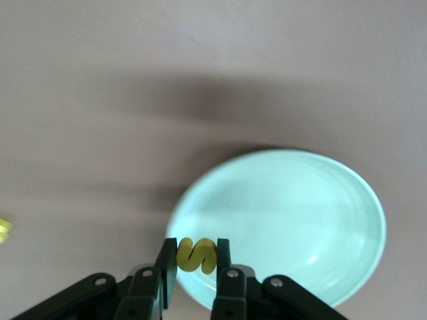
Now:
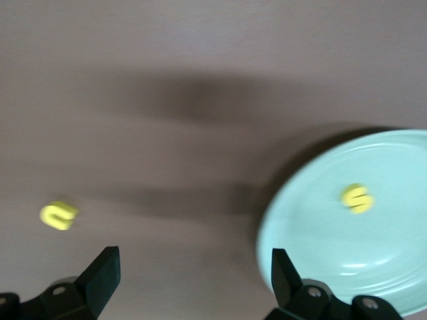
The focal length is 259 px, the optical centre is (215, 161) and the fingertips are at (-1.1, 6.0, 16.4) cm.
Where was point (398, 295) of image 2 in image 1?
[327, 290]
